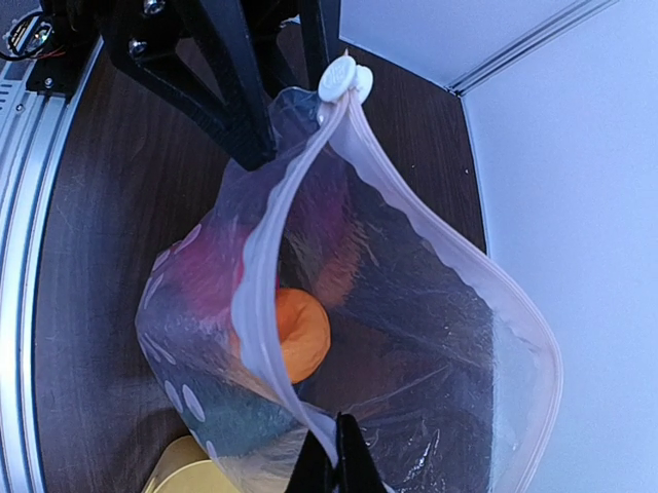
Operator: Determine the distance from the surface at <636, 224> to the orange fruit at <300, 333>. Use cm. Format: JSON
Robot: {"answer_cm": 54.3}
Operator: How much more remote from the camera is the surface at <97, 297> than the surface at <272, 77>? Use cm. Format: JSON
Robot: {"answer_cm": 17.0}
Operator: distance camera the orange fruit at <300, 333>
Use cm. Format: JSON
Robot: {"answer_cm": 23.7}
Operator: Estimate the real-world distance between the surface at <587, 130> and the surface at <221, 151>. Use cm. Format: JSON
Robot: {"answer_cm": 61.0}
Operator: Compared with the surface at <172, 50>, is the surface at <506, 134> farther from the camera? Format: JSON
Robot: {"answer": true}
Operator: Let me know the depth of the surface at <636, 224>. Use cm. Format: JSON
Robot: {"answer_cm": 41.0}
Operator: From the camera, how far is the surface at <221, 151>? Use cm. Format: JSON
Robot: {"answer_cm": 40.5}
